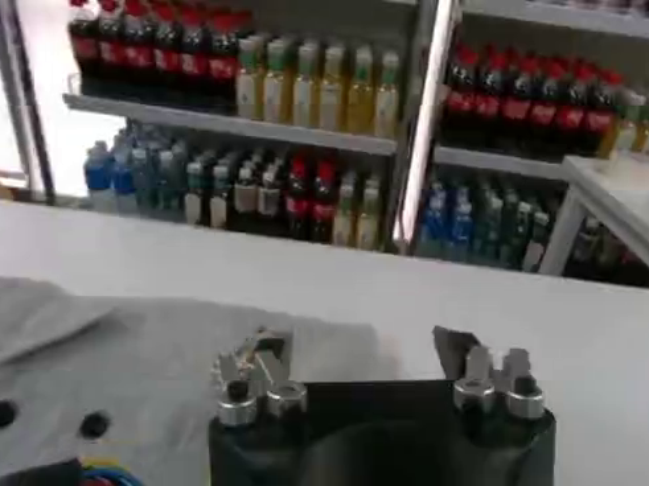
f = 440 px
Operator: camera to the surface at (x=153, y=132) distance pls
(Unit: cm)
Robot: Around 144.6 centimetres.
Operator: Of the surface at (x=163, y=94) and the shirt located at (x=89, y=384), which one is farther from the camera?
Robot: Looks like the surface at (x=163, y=94).
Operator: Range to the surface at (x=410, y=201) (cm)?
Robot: Maybe 109.4 centimetres.
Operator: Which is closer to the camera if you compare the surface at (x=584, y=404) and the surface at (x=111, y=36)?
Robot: The surface at (x=584, y=404).
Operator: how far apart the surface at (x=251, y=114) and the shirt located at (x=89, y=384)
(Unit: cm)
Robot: It comes to 101.1 centimetres.
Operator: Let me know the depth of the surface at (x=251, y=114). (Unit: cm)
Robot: The surface at (x=251, y=114) sits about 118.1 centimetres away.
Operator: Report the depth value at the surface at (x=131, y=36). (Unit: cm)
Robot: It's 113.7 centimetres away.
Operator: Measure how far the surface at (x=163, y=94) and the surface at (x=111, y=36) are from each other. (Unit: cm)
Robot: roughly 17.4 centimetres
